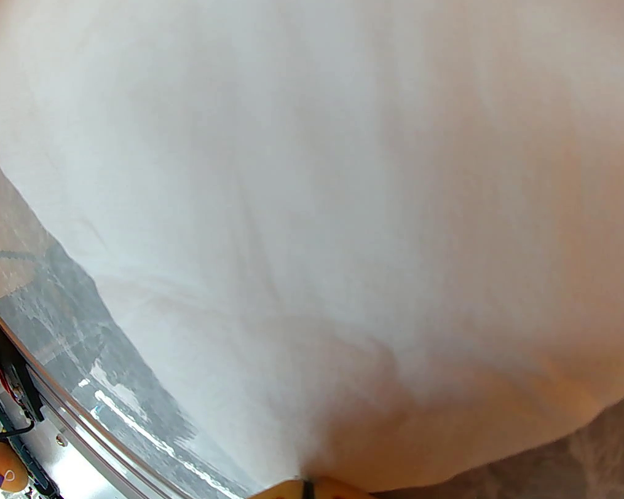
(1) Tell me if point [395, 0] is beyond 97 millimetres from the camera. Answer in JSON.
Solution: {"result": false}
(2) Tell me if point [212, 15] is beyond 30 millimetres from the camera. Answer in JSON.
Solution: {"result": true}
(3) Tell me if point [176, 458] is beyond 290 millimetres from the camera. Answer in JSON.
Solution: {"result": false}
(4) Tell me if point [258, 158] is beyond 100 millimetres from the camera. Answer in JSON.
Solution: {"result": false}
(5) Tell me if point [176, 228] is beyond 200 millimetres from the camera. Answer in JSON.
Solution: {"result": false}
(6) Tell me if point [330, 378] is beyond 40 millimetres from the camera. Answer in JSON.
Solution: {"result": true}
